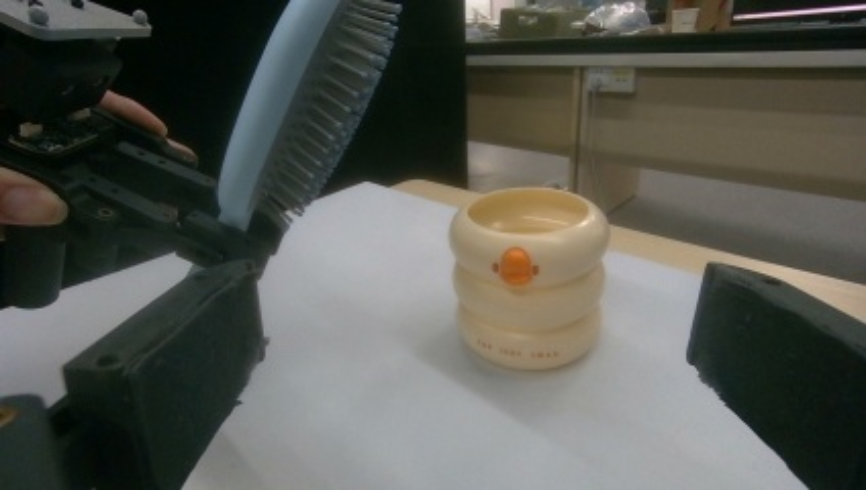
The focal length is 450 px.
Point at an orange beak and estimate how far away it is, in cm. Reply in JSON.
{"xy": [517, 268], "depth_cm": 25.5}
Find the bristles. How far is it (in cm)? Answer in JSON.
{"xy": [329, 113], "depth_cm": 17.9}
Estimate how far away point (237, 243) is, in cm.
20.5
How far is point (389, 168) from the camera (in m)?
1.708
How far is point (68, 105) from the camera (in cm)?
19.4
